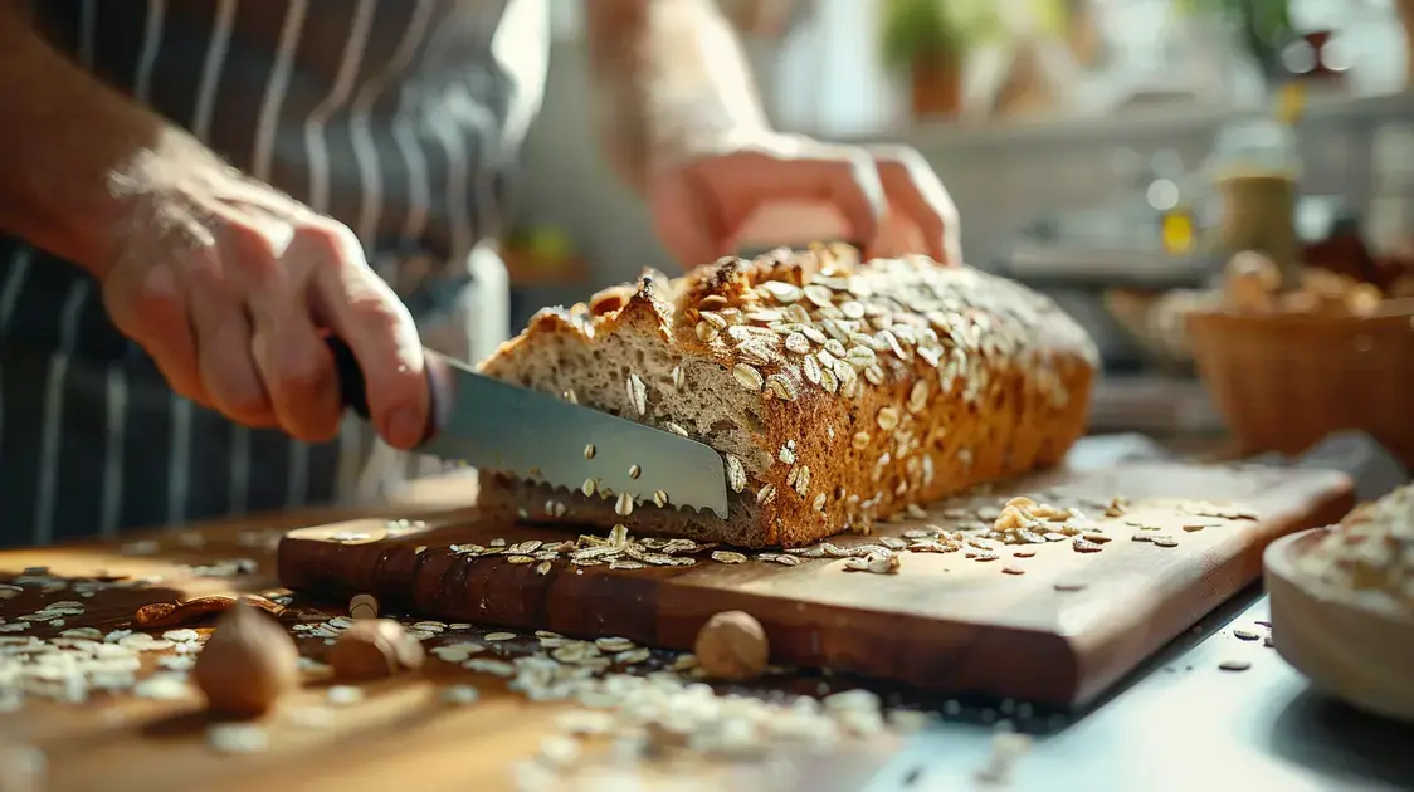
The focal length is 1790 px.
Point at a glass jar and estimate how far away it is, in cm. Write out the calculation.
Location: (1258, 190)
Edges: (1247, 120), (1287, 282)
Size in pixels = √((1287 − 1247)² + (282 − 120)²) = 167 px
True size ≈ 10.6 cm
Distance from the camera = focal length × true size ÷ size in pixels = 1790 × 10.6 ÷ 167 = 113.6 cm
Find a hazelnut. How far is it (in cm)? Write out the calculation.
Location: (247, 663)
Edges: (227, 713), (264, 614)
Size in pixels = √((264 − 227)² + (713 − 614)²) = 106 px
True size ≈ 3.0 cm
Distance from the camera = focal length × true size ÷ size in pixels = 1790 × 3.0 ÷ 106 = 50.7 cm
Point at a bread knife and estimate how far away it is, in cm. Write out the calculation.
Location: (549, 438)
Edges: (340, 375), (725, 488)
Size in pixels = √((725 − 340)² + (488 − 375)²) = 401 px
True size ≈ 14.7 cm
Distance from the camera = focal length × true size ÷ size in pixels = 1790 × 14.7 ÷ 401 = 65.6 cm
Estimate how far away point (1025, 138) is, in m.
1.56
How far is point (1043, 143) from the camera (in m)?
1.56
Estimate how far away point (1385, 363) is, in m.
0.88
